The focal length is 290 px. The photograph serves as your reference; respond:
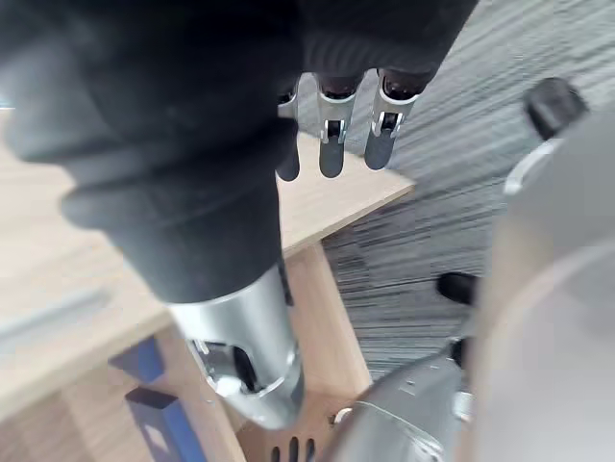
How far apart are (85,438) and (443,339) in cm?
85.7

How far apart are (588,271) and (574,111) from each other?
53.2 centimetres

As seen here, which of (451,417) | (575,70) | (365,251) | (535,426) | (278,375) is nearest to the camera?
(278,375)

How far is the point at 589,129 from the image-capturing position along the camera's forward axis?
0.135 m

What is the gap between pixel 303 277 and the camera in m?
0.858

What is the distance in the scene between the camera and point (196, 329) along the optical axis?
0.060 metres

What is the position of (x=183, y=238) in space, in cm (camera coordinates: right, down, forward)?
(-1.9, -0.1, 4.9)

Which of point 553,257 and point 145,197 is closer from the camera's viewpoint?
point 145,197

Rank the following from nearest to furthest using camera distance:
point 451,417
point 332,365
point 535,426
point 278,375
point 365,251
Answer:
point 278,375
point 535,426
point 451,417
point 365,251
point 332,365

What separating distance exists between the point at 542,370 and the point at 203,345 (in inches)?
4.88

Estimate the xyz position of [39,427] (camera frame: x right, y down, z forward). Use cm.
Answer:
(-54.4, 39.2, 60.2)

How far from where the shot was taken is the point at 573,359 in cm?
10.2

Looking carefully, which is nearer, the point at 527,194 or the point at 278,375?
the point at 278,375

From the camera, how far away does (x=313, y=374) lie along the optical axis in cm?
92.3

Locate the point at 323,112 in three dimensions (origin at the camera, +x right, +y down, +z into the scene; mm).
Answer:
(13, -69, 156)

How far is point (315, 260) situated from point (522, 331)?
0.727m

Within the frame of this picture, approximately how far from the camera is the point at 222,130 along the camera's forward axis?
0.148ft

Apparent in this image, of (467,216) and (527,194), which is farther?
(467,216)

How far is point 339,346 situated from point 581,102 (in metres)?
0.730

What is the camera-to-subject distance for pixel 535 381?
0.110 metres

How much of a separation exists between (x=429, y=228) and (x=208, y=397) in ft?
1.845

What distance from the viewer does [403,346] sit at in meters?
0.778

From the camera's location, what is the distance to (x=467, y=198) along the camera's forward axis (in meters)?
0.587
